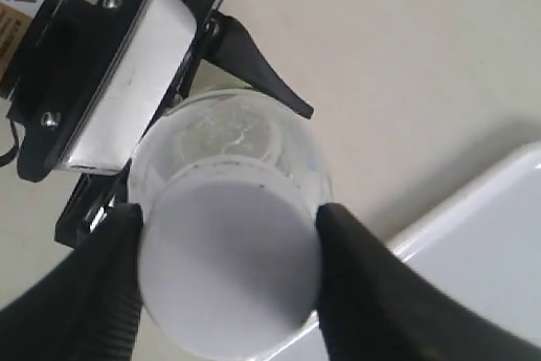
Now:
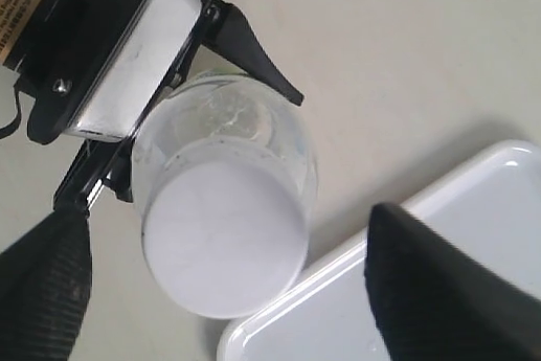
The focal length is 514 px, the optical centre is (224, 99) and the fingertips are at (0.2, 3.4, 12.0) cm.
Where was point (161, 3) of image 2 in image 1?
[151, 26]
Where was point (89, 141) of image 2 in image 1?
[87, 173]
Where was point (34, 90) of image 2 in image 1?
[24, 121]
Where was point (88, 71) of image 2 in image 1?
[78, 101]
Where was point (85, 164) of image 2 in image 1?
[85, 193]
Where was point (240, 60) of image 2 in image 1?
[242, 74]
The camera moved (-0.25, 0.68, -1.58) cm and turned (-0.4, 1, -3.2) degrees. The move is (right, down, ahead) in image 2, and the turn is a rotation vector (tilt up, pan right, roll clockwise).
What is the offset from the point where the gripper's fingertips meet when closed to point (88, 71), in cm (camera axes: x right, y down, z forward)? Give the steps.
In image 1: (78, 101)
Lens distortion: small
With the camera's turn undone = (78, 101) rotated by (0.4, -1, 3.2) degrees = (68, 89)
Parallax in x = 68 - 88 = -20 px
Pixels from centre = 68 - 224 = -156 px
Depth = (focal length * move right - pixels from centre * move ahead) / parallax = (514 * (-0.25) - (-156) * (-1.58)) / (-20) = (-128.5 - 246.48) / (-20) = -374.98 / (-20) = 18.7 cm
Right of the camera = (x - centre x) * depth / focal length = (88 - 224) * 18.7 / 514 = -4.9 cm
Down from the camera = (y - centre y) * depth / focal length = (71 - 99) * 18.7 / 514 = -1.0 cm
From the fingertips = (right, down, depth) - fingertips = (-4.9, -1.0, 18.7) - (0.2, 3.4, 12.0) = (-5.1, -4.4, 6.7) cm
Between the fingers? no
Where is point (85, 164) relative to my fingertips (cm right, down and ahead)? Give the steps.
In image 1: (85, 193)
Lens distortion: small
With the camera's turn undone = (85, 193) rotated by (0.4, -1, 3.2) degrees = (71, 182)
Parallax in y = 182 - 164 = 18 px
Pixels from centre = 182 - 99 = 83 px
Depth = (focal length * move down - pixels from centre * move ahead) / parallax = (514 * 0.68 - 83 * (-1.58)) / 18 = (349.52 - (-131.14)) / 18 = 480.66 / 18 = 26.7 cm
Right of the camera = (x - centre x) * depth / focal length = (85 - 224) * 26.7 / 514 = -7.2 cm
Down from the camera = (y - centre y) * depth / focal length = (164 - 99) * 26.7 / 514 = 3.4 cm
From the fingertips = (right, down, depth) - fingertips = (-7.2, 3.4, 26.7) - (0.2, 3.4, 12.0) = (-7.4, 0.0, 14.7) cm
Between the fingers? no
